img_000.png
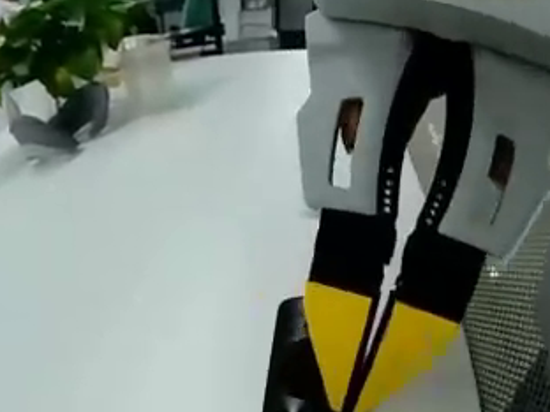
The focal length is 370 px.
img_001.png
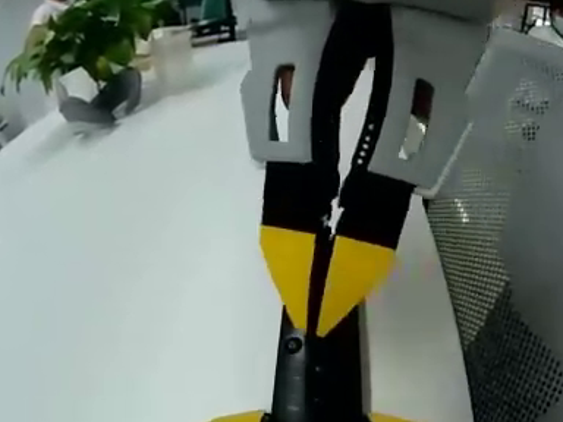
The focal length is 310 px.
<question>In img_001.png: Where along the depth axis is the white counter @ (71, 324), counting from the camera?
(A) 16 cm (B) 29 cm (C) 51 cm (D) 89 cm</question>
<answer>A</answer>
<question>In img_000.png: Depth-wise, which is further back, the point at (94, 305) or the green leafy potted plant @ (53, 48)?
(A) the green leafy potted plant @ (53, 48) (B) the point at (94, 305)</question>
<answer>A</answer>
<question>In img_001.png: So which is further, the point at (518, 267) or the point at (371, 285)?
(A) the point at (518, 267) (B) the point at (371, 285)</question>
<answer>A</answer>
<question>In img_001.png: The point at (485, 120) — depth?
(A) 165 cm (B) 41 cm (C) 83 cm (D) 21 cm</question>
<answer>D</answer>
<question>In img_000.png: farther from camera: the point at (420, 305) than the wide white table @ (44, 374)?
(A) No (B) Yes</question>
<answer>A</answer>
